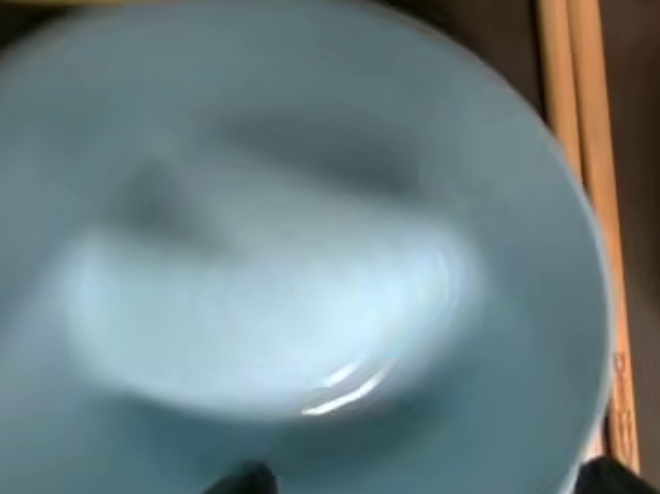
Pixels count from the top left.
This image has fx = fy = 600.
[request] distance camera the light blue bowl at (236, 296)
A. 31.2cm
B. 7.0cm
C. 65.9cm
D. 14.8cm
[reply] D
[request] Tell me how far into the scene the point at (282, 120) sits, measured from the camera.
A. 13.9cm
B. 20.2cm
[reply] A
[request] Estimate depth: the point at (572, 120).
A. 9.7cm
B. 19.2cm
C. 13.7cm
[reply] C
